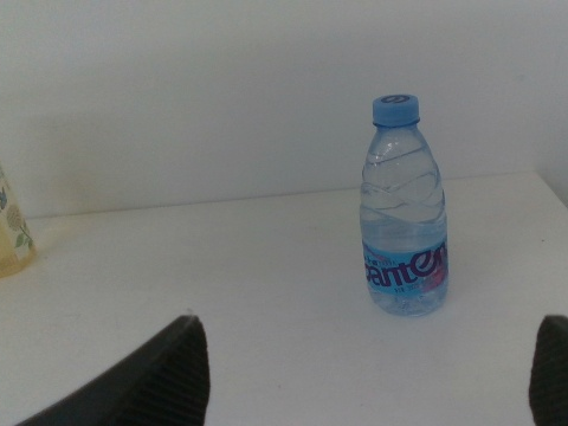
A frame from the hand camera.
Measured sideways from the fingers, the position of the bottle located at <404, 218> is 3.5cm right.
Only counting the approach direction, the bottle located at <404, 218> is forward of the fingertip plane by 24.8cm.
